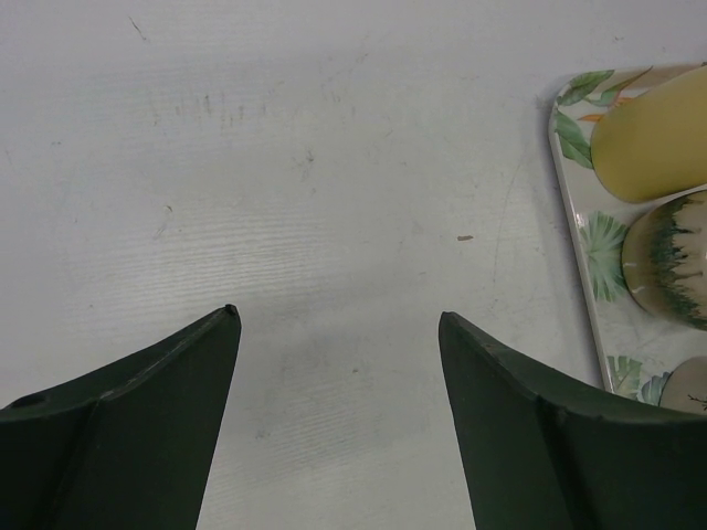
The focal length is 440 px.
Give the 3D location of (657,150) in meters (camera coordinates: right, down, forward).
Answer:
(0.209, -0.081, 0.293)

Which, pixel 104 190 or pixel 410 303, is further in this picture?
pixel 410 303

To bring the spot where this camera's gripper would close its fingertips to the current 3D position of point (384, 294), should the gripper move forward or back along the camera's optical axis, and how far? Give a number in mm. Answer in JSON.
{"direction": "forward", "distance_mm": 150}

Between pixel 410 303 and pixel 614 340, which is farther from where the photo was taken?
pixel 614 340

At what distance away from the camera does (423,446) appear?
298 millimetres

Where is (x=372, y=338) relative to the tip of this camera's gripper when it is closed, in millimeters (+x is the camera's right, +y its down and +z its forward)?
(20, 29, 145)

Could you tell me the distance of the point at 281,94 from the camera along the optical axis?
0.953 ft

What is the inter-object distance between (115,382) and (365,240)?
0.738 ft

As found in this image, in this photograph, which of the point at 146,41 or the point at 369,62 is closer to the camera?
the point at 146,41

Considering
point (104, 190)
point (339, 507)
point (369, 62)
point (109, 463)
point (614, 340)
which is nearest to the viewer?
point (109, 463)

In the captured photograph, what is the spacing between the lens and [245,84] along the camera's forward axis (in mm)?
285

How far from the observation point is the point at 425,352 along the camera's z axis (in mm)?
303

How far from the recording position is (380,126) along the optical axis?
0.306 metres

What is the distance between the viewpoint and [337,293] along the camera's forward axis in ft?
0.956

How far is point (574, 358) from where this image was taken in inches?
13.03

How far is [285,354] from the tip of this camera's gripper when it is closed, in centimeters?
14.2

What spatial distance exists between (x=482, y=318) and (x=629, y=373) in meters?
0.132

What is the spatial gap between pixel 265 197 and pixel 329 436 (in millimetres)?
162

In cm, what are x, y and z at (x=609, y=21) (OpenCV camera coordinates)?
(21.7, -20.9, 36.1)

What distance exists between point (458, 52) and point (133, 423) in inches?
13.16

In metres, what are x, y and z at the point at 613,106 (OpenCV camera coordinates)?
(0.215, -0.134, 0.352)

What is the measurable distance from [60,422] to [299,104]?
0.268 m

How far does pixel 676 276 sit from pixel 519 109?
0.532 feet

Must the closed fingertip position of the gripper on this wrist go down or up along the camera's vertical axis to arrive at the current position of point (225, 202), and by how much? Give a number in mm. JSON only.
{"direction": "up", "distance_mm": 60}

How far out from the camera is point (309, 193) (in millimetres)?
291

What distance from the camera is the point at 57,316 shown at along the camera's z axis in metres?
0.251

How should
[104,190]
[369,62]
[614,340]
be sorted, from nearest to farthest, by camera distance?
[104,190] < [369,62] < [614,340]
